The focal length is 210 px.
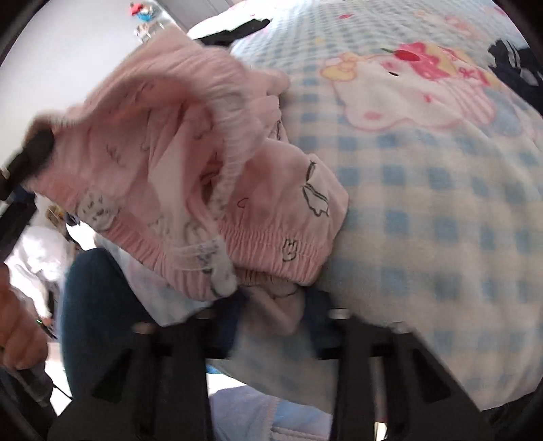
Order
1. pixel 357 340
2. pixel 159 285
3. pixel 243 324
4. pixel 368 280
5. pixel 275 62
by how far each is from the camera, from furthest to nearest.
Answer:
pixel 275 62 > pixel 159 285 > pixel 243 324 > pixel 368 280 > pixel 357 340

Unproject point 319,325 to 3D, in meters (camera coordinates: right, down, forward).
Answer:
(0.020, 0.044, 0.078)

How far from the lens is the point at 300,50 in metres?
0.223

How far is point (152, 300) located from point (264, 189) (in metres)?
0.156

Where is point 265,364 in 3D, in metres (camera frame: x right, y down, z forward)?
(-0.003, 0.092, 0.111)

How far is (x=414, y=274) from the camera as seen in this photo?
0.258 ft

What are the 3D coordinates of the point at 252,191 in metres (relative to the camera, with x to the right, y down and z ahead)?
(-0.008, -0.014, 0.094)

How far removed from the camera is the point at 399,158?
0.099 meters

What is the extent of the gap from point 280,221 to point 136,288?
7.15 inches

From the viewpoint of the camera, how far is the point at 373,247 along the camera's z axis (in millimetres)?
93

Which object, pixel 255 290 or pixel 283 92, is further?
pixel 283 92

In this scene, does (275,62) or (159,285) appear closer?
(159,285)

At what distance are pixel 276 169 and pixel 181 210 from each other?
0.046m

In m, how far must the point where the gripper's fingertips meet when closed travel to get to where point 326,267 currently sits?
0.040

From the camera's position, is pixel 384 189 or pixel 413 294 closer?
pixel 413 294

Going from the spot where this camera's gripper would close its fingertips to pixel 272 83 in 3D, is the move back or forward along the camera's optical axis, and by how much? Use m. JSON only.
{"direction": "forward", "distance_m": 0.032}

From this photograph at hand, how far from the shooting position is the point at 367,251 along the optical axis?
0.094 metres

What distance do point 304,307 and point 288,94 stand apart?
18.3 cm

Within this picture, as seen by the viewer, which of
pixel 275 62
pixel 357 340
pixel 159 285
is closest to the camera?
pixel 357 340

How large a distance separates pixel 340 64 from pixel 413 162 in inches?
5.97

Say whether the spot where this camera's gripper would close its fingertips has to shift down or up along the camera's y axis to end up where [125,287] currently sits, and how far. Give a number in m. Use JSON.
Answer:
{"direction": "down", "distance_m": 0.045}

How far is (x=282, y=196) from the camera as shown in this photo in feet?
0.312

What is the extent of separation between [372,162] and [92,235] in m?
0.394

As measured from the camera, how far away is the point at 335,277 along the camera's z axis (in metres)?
0.098

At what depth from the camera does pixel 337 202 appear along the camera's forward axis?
0.335 ft

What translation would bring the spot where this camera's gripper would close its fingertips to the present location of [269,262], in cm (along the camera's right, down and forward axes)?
(-0.2, -1.7, -3.4)

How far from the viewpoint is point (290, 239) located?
9.7 cm
